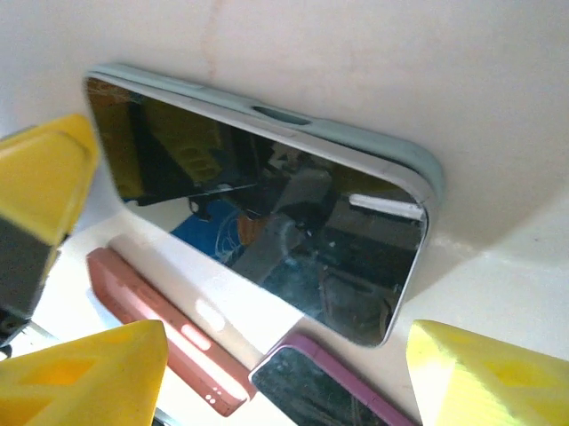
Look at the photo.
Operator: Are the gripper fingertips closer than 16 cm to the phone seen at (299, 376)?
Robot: yes
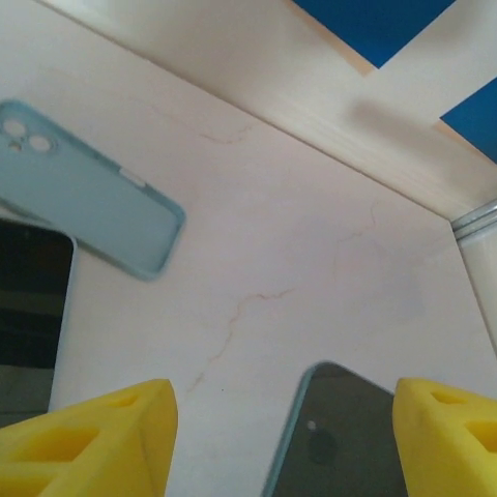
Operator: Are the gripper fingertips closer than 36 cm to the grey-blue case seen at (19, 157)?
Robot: yes
